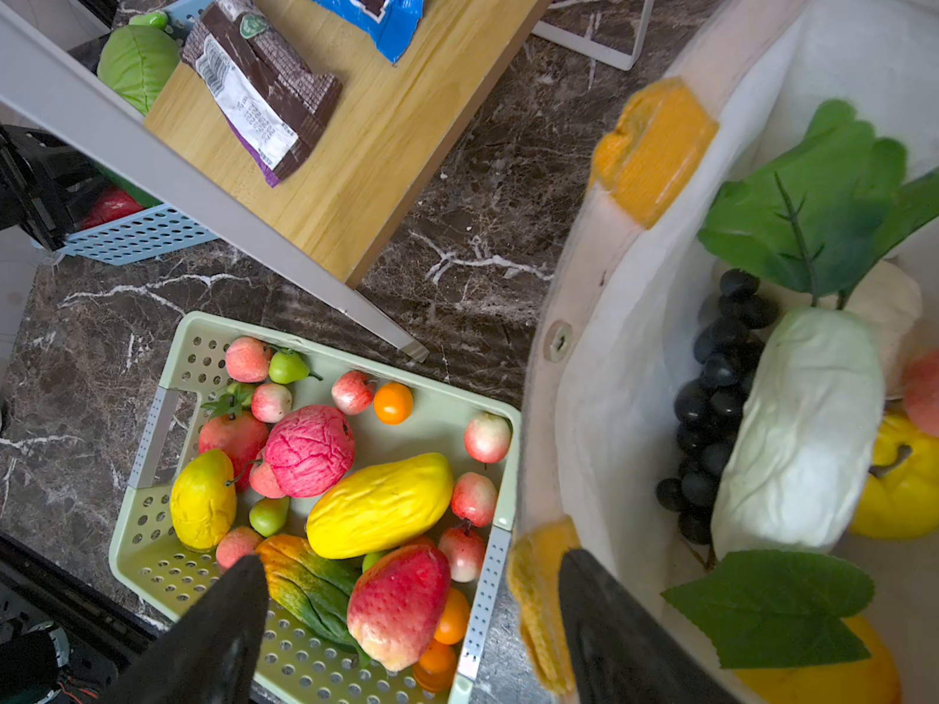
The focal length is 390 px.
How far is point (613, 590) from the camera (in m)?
0.076
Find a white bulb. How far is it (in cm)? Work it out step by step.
Pixel: (803, 427)
Opposite edges: (771, 548), (847, 312)
Apparent span = √((847 - 771)² + (548 - 312)²) = 248 px
Actual span ≈ 10.3 cm
Distance = focal length · actual span / apparent span = 390 · 10.3 / 248 = 16.2 cm
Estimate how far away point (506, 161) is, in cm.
34.8
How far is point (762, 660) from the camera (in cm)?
18.4
